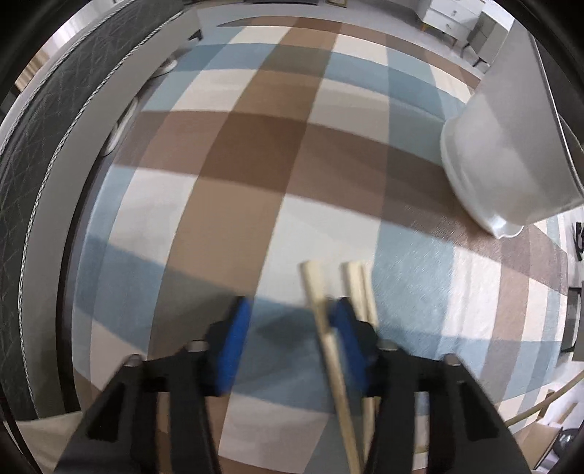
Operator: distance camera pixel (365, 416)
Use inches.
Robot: The camera is 4.3 in from pixel (365, 416).
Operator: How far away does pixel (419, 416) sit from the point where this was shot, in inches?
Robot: Estimated at 4.3 in.
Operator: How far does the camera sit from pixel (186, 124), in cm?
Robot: About 14.9 cm.
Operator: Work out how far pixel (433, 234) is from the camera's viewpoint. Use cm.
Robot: Depth: 13.2 cm.
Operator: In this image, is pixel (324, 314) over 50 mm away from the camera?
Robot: Yes
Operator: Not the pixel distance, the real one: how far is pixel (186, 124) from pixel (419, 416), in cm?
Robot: 28.7 cm or so.
